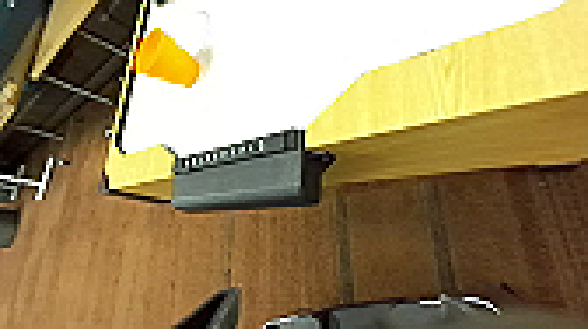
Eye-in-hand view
(1) To spot the cup near the end of an edge-to-edge sweep of the photo, should the sweep begin at the left or right edge?
A) left B) right
Solution: B
(2) If a horizontal line sweeps up the photo from its bottom edge, which would it touch first, the cup or the dark bracket?
A) the cup B) the dark bracket
Solution: B
(3) If this image were projected onto a see-through screen, is the cup on the right or left for viewers on the projector's side?
A) right B) left
Solution: B
